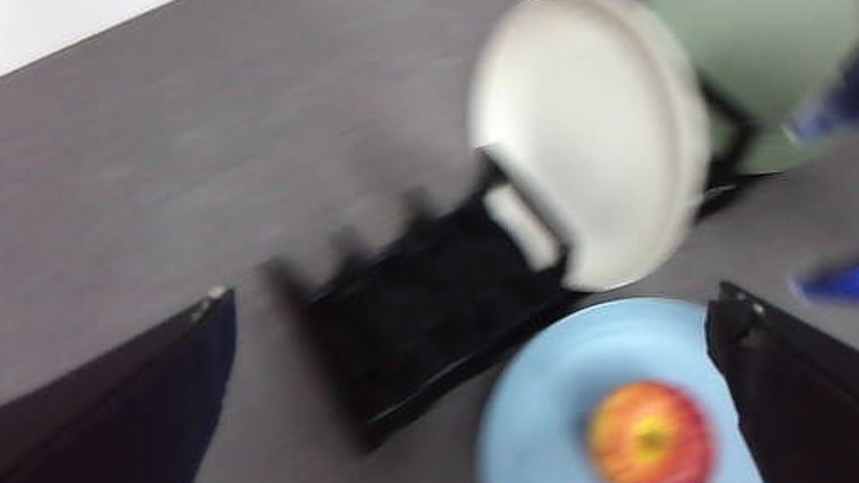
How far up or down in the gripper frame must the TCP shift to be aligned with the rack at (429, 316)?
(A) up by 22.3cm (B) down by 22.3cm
B
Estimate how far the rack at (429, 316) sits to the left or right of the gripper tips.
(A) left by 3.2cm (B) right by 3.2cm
A
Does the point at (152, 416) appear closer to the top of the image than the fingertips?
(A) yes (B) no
B
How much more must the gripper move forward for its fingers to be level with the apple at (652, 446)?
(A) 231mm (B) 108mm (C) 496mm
A
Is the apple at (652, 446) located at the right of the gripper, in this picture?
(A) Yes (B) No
A
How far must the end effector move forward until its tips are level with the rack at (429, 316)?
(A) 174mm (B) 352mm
B
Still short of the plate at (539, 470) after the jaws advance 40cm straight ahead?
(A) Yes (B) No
B
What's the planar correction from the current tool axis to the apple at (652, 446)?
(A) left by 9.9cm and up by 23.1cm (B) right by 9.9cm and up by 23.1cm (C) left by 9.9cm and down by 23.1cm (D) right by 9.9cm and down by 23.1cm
D
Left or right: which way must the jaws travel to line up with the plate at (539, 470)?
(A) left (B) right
B
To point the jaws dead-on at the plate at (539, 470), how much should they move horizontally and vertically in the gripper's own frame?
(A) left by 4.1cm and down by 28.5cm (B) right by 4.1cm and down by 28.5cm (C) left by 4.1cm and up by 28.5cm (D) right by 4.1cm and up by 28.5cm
B
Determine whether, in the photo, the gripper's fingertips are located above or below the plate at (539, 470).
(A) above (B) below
A
